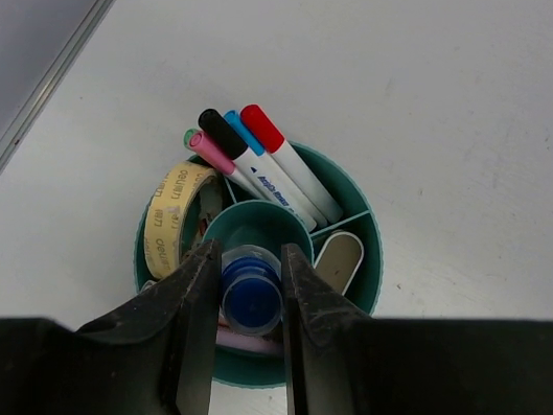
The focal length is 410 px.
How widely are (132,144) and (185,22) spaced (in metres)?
0.123

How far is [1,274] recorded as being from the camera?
1.097ft

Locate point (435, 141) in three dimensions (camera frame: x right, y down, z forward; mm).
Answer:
(137, -57, 354)

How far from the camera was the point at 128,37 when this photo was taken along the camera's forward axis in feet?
1.200

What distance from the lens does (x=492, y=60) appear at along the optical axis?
366 mm

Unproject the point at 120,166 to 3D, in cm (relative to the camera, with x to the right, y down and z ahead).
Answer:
(-13.4, -3.5, 34.8)

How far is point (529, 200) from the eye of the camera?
0.348 m

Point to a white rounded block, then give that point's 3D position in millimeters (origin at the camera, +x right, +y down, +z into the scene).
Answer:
(339, 261), at (41, 36, 272)

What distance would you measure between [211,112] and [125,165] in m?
0.163

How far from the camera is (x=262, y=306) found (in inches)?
4.85

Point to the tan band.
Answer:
(163, 221)

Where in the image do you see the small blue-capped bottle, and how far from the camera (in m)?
[251, 296], 0.123 m

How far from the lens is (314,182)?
0.271m

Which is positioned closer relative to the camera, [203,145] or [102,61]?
[203,145]

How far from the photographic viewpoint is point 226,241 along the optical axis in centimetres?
24.2

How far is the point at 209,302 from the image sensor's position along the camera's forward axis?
0.388 ft

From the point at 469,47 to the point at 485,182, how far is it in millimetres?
123

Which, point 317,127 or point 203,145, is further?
point 317,127

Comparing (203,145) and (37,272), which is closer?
(203,145)

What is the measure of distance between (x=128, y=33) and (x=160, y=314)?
353 mm
